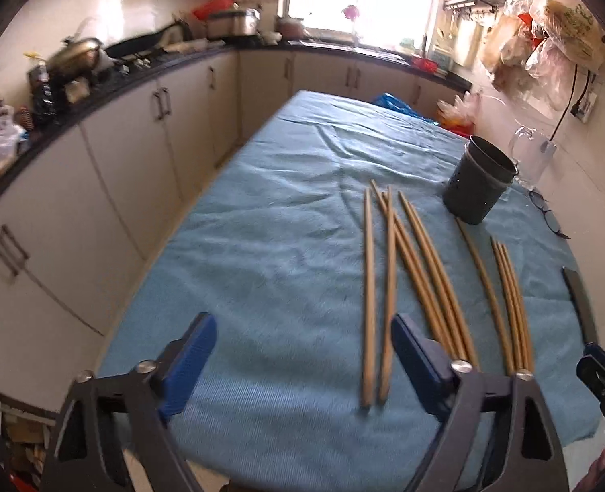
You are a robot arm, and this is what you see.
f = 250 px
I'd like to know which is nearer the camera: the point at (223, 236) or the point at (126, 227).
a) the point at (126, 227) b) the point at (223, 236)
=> b)
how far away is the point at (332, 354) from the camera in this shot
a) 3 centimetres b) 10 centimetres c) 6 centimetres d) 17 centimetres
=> d)
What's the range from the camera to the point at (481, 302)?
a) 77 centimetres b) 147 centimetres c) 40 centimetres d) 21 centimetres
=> d)
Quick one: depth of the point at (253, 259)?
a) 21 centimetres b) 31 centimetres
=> a)
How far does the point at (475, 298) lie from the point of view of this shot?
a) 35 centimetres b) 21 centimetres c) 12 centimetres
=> b)
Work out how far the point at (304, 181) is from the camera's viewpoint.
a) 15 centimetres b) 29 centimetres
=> b)
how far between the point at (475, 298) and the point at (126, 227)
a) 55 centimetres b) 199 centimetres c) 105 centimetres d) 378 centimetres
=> c)
